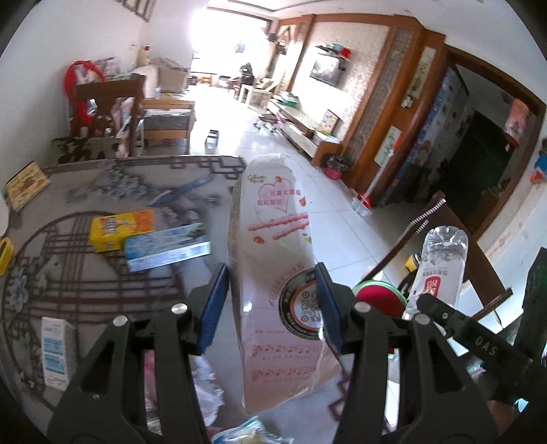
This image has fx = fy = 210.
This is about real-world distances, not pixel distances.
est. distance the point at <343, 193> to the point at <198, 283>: 2.29 meters
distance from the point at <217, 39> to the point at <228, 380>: 5.84 meters
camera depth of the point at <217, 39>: 3.69 meters
